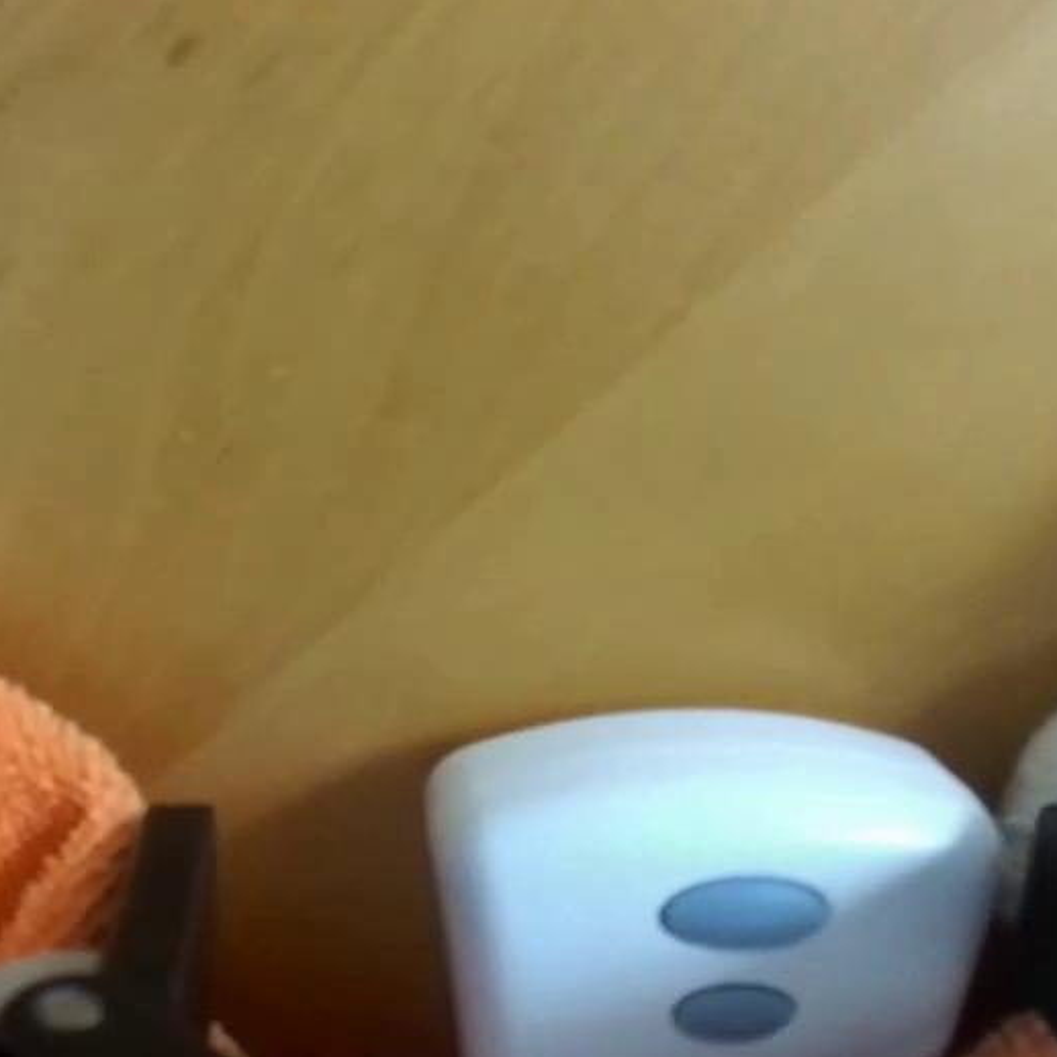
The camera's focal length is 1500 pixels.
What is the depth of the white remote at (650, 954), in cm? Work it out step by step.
True size ≈ 5.7 cm
Endpoints: (451, 972), (987, 924)
Apparent size = √((987 - 451)² + (972 - 924)²) = 538 px
Depth = focal length · true size / apparent size = 1500 · 5.7 / 538 = 15.9 cm
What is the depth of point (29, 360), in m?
0.154
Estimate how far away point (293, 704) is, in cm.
17.2
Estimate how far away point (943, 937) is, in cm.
16.0
